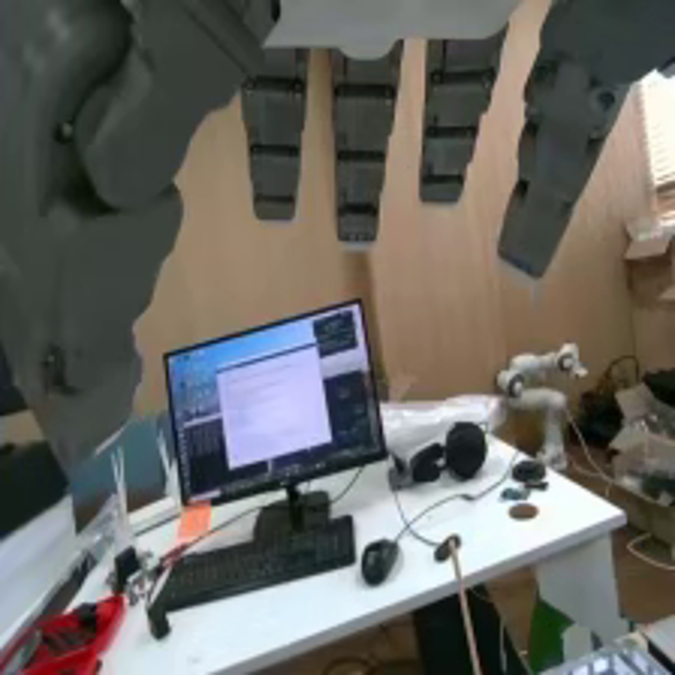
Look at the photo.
Poking the keyboard seen at (194, 580) so it moves away from the image's vertical centre line: left or right side?
Answer: right
If each object's y is its pixel distance from the top edge of the image, which is farther from zero, the dark monitor or the mouse?
Answer: the mouse
